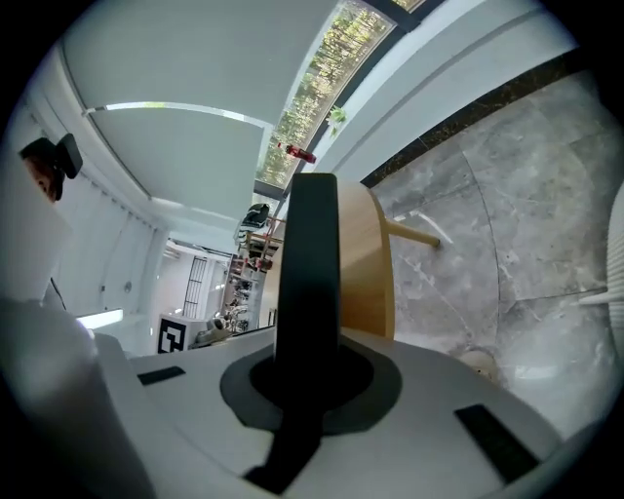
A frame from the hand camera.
* **pixel (199,310) observed depth:** 6266 mm
* **pixel (420,258) observed depth:** 515 mm
* **pixel (369,206) observed depth:** 205 mm
* **pixel (406,259) observed depth:** 579 mm
* **pixel (281,176) observed depth:** 1471 mm
* **pixel (281,228) observed depth:** 1956 mm
* **pixel (444,276) camera range:** 415 mm
* **pixel (406,259) / pixel (444,276) distance:** 181 mm
